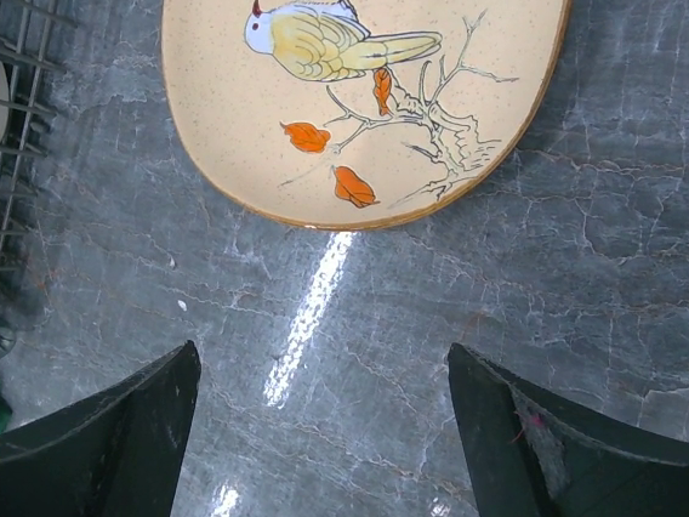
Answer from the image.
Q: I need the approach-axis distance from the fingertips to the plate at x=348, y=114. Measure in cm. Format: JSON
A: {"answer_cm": 13.4}
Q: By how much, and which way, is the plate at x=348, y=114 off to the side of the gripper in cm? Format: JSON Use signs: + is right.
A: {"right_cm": 1.2}
